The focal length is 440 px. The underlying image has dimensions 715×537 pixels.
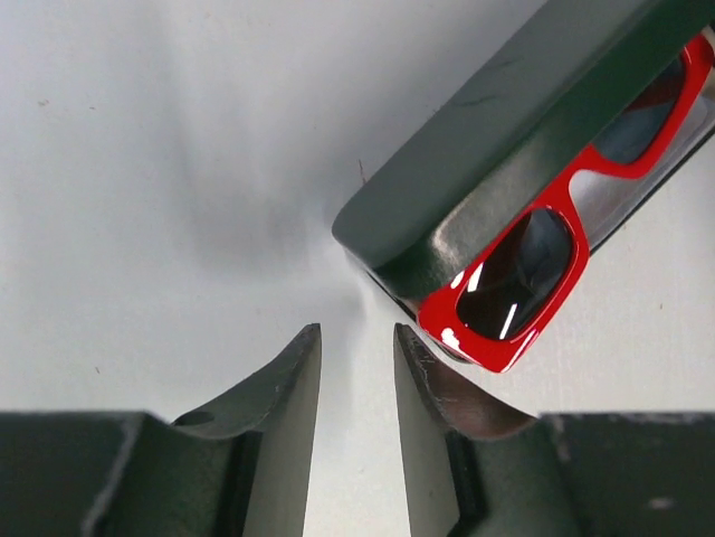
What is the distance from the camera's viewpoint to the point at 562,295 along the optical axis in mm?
161

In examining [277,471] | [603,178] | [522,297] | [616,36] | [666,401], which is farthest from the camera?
[666,401]

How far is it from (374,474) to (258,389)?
0.396 ft

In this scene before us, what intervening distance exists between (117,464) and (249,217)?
0.141 meters

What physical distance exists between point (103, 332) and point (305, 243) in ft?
0.277

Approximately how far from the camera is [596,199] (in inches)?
7.05

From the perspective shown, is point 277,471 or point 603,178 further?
point 603,178

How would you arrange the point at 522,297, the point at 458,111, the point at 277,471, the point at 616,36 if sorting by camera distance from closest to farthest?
the point at 277,471, the point at 616,36, the point at 458,111, the point at 522,297

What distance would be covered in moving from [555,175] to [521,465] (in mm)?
75

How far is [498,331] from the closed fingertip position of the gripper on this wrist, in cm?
5.3

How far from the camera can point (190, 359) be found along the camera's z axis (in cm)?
17.1

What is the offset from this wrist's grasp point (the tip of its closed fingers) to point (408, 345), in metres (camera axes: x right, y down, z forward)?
(0.015, 0.002, -0.031)

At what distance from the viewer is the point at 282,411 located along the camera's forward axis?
0.077m

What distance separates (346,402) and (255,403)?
0.105 meters

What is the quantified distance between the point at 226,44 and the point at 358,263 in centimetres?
9.4

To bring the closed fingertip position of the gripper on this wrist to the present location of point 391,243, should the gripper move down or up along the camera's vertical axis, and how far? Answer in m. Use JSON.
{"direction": "up", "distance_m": 0.024}

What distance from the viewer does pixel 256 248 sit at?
0.169 m

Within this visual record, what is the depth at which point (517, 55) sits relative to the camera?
0.135 meters

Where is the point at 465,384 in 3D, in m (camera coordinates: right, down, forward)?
(0.022, 0.024, 0.092)

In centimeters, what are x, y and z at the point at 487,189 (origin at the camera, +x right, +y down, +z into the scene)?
(2.7, -1.8, 9.4)

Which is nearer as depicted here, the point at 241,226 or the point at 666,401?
the point at 241,226

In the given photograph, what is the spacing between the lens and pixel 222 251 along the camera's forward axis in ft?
0.548

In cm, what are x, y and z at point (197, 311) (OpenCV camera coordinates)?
(-6.4, 1.5, 16.9)

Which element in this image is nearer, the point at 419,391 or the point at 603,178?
the point at 419,391

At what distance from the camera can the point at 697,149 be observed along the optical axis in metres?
0.182

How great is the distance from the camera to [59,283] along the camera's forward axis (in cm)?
16.1

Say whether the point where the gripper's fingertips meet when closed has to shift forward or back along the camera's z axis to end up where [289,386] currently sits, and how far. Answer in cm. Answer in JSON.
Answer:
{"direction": "back", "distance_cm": 5.8}
